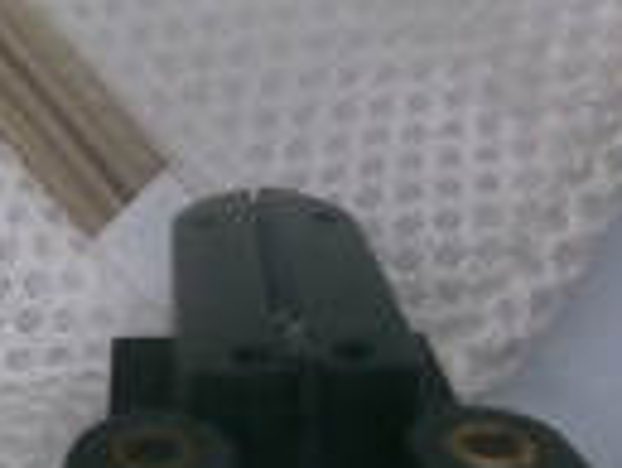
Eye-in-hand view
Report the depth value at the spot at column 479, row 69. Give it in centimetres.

11 centimetres

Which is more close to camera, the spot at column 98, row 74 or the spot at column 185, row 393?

the spot at column 185, row 393

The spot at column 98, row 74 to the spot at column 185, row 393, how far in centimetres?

5 centimetres

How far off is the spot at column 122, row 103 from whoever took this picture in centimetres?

11 centimetres

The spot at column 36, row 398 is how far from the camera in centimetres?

10 centimetres

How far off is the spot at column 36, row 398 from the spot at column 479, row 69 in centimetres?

6 centimetres

